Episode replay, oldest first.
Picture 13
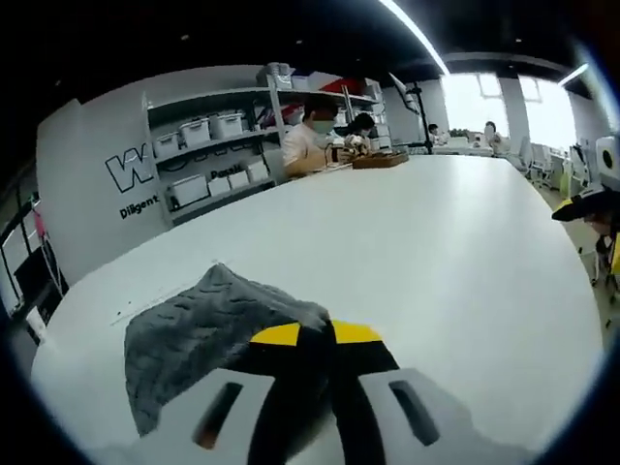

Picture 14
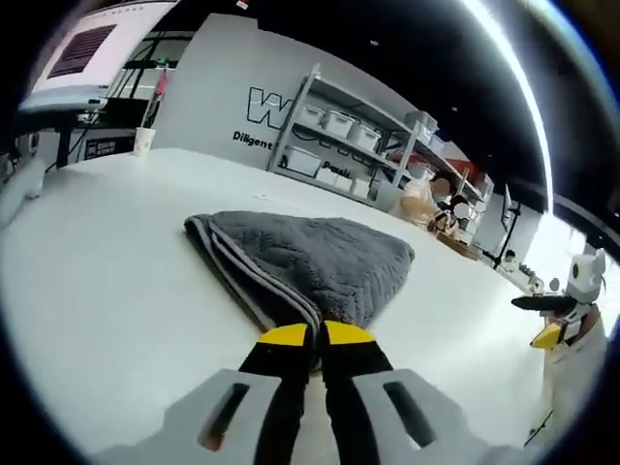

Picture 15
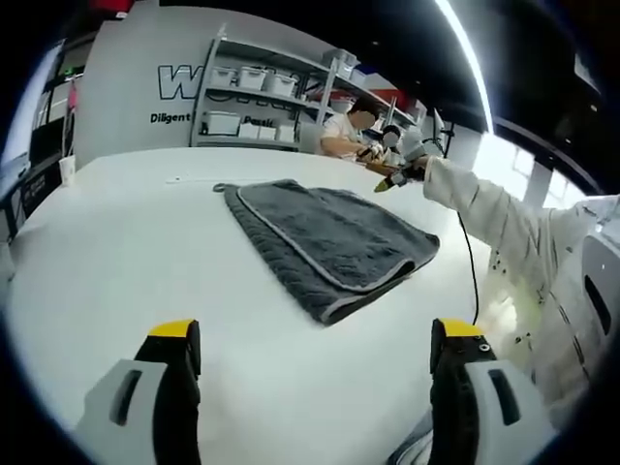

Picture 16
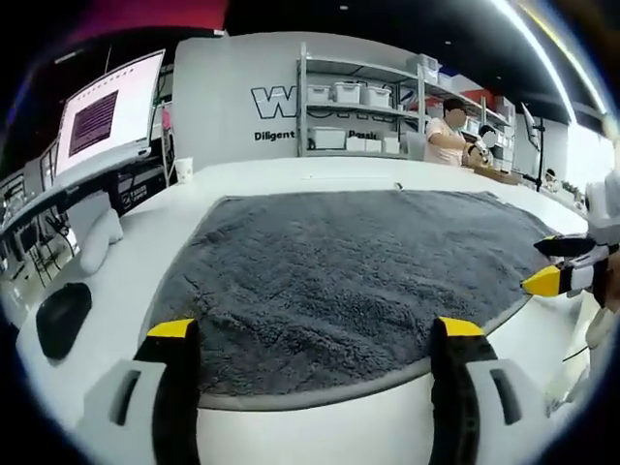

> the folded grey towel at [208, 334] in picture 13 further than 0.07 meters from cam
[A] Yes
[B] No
[A] Yes
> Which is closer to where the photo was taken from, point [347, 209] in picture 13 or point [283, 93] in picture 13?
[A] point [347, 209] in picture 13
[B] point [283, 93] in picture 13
[A] point [347, 209] in picture 13
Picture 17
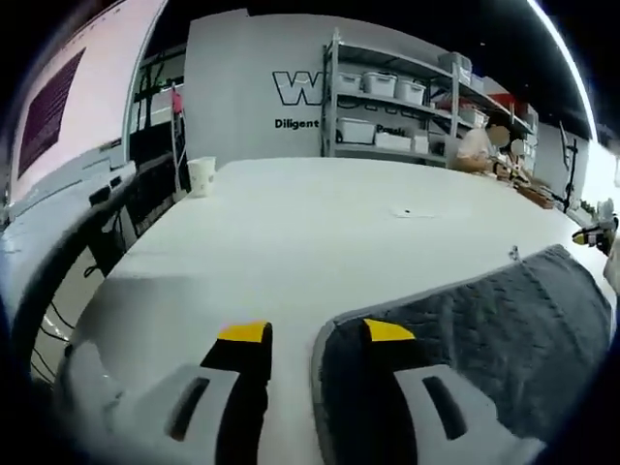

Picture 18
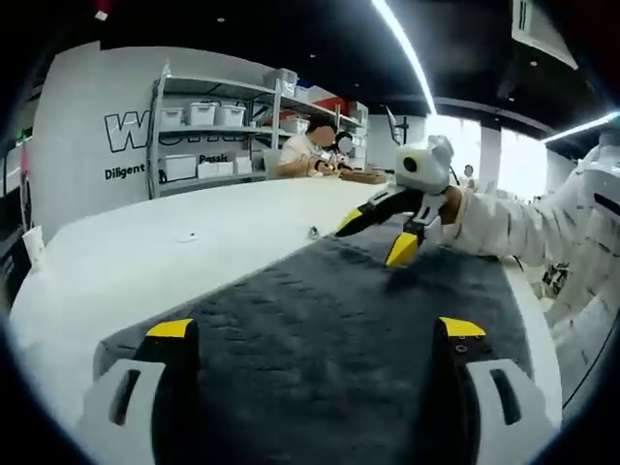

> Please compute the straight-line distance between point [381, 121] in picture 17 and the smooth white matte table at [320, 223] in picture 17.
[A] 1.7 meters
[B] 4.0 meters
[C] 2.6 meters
[C] 2.6 meters
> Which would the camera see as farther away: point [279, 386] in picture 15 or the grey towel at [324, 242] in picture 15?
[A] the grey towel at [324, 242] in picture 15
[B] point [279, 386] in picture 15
[A] the grey towel at [324, 242] in picture 15
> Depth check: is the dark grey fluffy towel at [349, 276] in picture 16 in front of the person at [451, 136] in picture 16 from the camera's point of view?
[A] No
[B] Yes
[B] Yes
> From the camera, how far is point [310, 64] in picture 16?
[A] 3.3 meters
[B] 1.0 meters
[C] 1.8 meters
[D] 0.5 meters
[C] 1.8 meters
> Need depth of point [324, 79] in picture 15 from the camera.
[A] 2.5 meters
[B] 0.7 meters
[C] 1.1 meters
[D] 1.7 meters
[A] 2.5 meters
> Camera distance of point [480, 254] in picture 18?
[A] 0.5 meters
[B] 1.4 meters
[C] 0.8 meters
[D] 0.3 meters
[D] 0.3 meters
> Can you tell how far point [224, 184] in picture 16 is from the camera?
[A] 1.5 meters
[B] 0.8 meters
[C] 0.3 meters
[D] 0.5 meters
[D] 0.5 meters
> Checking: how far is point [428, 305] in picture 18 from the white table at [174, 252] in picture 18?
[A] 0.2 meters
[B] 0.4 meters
[B] 0.4 meters
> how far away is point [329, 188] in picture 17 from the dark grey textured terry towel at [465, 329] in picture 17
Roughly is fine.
0.4 meters
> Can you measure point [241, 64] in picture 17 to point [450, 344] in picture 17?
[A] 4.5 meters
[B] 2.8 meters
[B] 2.8 meters
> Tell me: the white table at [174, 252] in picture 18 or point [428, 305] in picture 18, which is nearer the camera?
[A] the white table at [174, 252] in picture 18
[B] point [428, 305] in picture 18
[B] point [428, 305] in picture 18
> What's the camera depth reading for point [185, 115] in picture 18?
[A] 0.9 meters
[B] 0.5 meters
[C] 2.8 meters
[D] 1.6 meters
[D] 1.6 meters
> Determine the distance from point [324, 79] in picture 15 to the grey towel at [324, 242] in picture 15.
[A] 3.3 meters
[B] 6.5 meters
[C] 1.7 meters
[A] 3.3 meters
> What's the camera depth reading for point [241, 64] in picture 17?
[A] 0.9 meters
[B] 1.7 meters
[B] 1.7 meters
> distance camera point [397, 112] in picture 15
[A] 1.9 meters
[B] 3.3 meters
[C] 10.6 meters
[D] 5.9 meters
[B] 3.3 meters
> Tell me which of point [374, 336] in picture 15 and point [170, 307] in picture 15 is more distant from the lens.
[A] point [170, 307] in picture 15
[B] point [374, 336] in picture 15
[B] point [374, 336] in picture 15
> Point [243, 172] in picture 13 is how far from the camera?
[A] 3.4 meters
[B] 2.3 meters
[B] 2.3 meters
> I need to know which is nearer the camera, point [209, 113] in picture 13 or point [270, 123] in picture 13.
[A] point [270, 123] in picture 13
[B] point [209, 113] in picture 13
[B] point [209, 113] in picture 13
